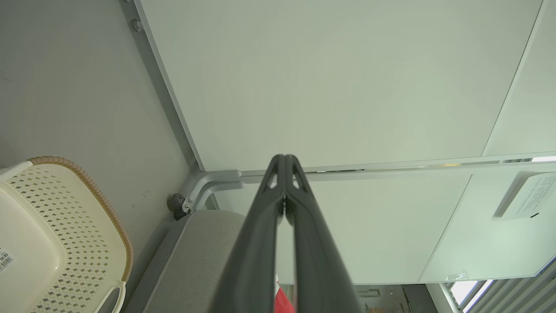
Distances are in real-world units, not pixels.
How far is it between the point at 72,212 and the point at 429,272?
1774mm

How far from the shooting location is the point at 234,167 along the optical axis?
0.92m

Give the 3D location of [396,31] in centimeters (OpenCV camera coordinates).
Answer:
(34.0, -33.8, 59.7)

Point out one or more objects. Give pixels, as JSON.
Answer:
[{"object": "white paper notice", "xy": [528, 195]}]

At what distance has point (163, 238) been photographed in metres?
0.75

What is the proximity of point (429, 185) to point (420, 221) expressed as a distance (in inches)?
9.44

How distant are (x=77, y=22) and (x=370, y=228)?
135.1cm

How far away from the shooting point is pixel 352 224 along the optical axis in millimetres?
1090

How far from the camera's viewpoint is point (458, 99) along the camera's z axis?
27.35 inches

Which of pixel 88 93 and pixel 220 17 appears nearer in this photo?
pixel 88 93

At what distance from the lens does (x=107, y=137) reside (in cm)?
56.1

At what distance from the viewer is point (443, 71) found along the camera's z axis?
64.6cm

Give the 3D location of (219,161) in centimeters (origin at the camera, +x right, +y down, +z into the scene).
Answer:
(-25.0, 4.9, 91.2)

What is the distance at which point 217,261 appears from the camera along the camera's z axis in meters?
0.59

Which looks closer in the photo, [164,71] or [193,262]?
[193,262]

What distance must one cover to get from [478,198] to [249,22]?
1206 millimetres

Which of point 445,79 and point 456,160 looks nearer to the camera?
point 445,79

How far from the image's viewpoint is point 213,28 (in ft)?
2.05
